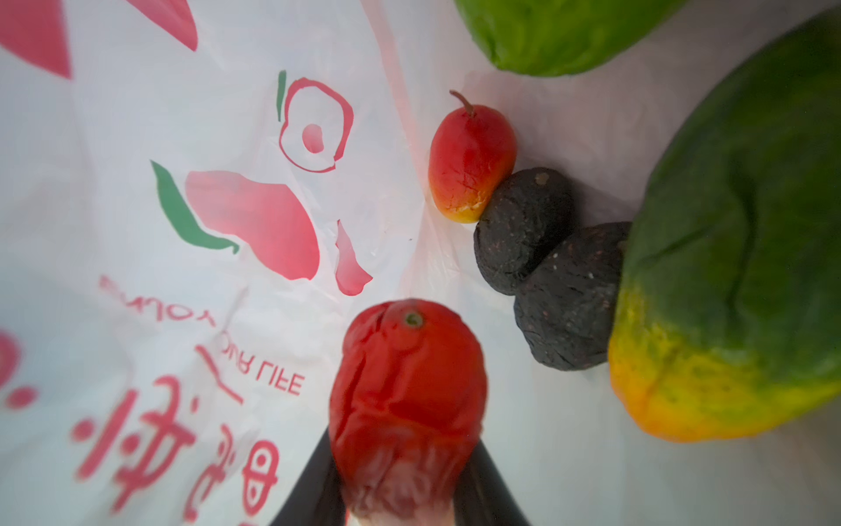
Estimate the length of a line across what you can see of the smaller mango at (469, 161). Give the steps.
Physical size ~ 4.9 cm
Edges: (431, 147), (507, 176)
Size in the image = sqrt((507 - 431)**2 + (176 - 147)**2) = 81 px
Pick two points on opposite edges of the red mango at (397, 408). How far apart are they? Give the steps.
Physical size ~ 3.7 cm
Edges: (329, 406), (484, 412)
Size in the image = sqrt((484 - 329)**2 + (412 - 406)**2) = 155 px
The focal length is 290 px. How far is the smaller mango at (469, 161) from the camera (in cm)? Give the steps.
Distance from the camera = focal length * physical size / size in the image = 290 * 4.9 / 81 = 17.5 cm
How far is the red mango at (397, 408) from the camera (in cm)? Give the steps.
Distance from the camera = focal length * physical size / size in the image = 290 * 3.7 / 155 = 6.9 cm
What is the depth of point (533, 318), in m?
0.15
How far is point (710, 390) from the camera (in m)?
0.08
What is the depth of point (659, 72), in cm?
9.4
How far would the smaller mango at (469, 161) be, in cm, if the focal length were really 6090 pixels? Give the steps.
Distance from the camera = focal length * physical size / size in the image = 6090 * 4.9 / 81 = 368.4 cm
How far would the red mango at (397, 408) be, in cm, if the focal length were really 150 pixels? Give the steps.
Distance from the camera = focal length * physical size / size in the image = 150 * 3.7 / 155 = 3.6 cm
